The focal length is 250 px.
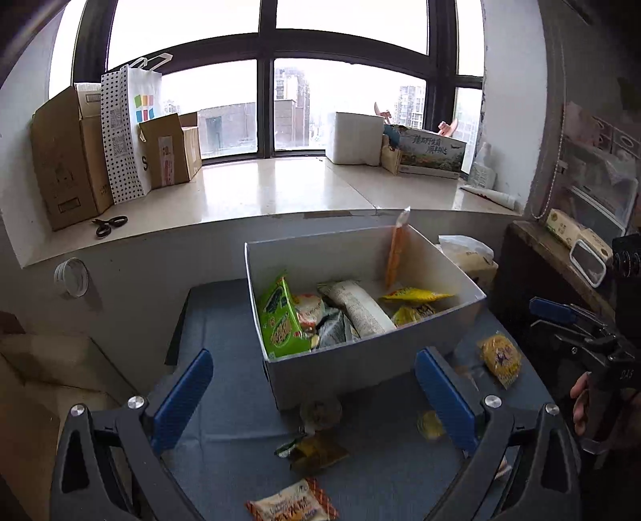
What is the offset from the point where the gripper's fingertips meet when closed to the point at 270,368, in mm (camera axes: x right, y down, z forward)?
(-40, 46, 75)

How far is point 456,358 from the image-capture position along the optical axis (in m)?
0.334

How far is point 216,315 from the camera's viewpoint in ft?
1.307

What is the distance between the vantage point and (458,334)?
30.8cm

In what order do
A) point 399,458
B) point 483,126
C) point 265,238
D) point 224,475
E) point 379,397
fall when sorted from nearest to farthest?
point 224,475
point 399,458
point 379,397
point 265,238
point 483,126

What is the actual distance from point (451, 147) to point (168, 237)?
90.3cm

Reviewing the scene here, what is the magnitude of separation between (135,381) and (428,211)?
3.278 ft

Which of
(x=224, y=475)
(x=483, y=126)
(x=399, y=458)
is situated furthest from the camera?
(x=483, y=126)

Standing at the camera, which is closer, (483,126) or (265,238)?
(265,238)

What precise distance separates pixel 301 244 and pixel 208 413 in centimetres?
28.1

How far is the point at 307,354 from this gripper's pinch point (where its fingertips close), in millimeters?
86

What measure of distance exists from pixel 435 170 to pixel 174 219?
81.9 cm

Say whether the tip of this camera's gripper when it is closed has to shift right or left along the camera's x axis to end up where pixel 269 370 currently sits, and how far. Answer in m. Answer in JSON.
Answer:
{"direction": "left", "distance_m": 0.041}

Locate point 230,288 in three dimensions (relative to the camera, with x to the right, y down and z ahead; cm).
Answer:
(-16.5, 2.0, 45.5)

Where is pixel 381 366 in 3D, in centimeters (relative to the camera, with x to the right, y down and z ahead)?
(7.8, 10.6, 27.4)

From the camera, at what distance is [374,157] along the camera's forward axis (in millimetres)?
747

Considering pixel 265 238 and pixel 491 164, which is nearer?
pixel 265 238

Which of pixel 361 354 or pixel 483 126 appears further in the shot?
pixel 483 126

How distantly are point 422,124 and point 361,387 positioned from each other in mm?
1119

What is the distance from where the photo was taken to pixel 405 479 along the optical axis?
0.653 feet

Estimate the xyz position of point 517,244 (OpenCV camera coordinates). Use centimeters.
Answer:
(67.2, -11.1, 61.6)

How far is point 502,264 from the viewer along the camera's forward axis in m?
0.661

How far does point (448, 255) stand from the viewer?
1.385ft

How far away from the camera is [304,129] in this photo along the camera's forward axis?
83.7 cm

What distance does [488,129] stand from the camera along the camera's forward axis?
0.594m

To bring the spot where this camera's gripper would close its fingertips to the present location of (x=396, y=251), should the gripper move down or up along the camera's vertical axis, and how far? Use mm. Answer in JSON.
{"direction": "up", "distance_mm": 77}

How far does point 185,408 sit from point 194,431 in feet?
0.779
